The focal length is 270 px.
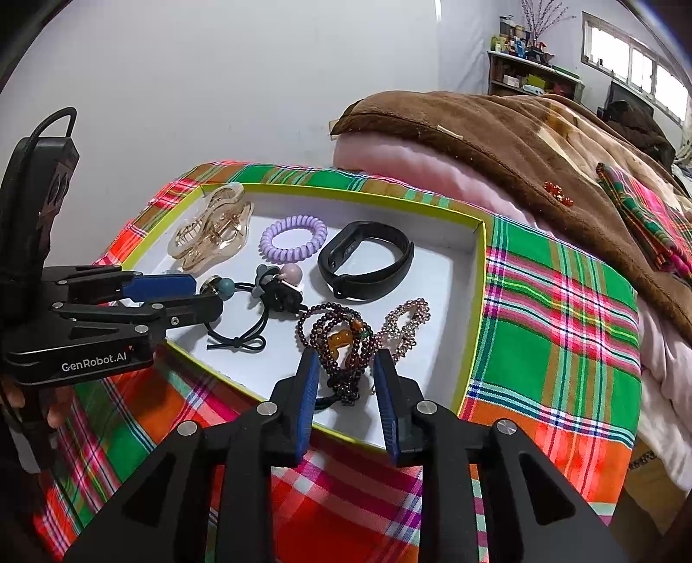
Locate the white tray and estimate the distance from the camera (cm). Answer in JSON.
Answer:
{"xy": [474, 277], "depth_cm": 14.7}

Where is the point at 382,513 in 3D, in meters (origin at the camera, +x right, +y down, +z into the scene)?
(0.019, 0.107, 0.094)

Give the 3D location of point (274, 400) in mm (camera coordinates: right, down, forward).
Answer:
(-23, 37, 83)

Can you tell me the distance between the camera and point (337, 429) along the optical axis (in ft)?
0.404

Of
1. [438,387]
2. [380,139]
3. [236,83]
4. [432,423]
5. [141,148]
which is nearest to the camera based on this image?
[432,423]

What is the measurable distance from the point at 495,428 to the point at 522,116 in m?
0.583

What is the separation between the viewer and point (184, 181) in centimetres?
33.3

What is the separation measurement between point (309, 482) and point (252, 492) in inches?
3.16

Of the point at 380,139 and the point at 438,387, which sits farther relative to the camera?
the point at 380,139

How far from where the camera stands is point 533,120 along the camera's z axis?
0.373 meters

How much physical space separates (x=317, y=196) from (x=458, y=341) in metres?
0.151

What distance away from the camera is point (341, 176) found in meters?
0.259

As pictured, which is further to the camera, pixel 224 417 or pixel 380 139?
pixel 380 139

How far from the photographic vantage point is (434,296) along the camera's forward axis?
16.4 centimetres

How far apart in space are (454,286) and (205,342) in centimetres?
17.2

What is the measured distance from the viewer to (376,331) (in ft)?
0.505

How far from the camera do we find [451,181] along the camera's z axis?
0.296 metres

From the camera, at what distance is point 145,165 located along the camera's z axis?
0.617 meters

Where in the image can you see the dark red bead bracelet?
[342, 342]
